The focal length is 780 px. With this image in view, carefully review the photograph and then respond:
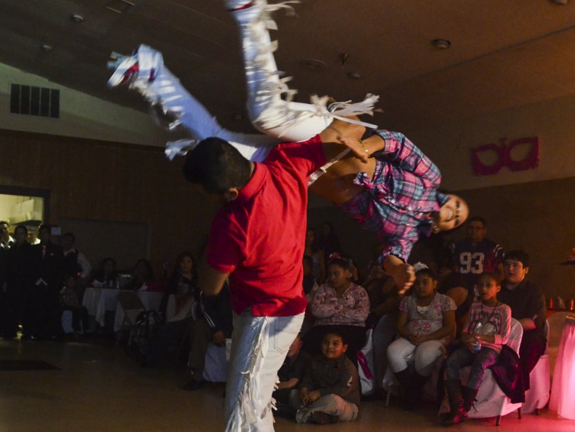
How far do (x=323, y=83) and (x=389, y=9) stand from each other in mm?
1951

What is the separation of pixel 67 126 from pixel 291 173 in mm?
9331

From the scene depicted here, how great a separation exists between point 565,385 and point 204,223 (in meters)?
7.94

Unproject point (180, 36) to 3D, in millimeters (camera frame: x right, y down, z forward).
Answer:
(-1026, -1721, 7498)

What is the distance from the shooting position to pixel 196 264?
25.9ft

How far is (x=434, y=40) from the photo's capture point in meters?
6.27

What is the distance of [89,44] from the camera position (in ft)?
28.8

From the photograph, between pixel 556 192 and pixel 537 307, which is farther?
pixel 556 192

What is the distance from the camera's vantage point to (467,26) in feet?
19.3

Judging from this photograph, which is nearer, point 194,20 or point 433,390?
point 433,390

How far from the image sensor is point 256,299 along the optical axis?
241 cm

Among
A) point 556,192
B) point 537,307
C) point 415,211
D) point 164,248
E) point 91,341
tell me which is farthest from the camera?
point 164,248

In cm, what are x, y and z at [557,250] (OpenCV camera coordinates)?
(240, 30, 682)

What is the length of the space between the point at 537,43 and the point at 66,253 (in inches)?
261

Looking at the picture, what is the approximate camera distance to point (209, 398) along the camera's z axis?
5694 millimetres

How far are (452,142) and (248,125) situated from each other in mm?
2877

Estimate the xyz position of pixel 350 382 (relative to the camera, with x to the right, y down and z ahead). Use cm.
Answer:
(40, 105, 490)

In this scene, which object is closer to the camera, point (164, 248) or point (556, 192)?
point (556, 192)

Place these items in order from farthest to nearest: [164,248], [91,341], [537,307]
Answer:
[164,248], [91,341], [537,307]

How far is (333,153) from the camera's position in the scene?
2408 mm

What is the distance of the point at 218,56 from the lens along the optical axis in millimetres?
7829

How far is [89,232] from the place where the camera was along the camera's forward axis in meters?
11.4

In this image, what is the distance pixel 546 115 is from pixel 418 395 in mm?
3039
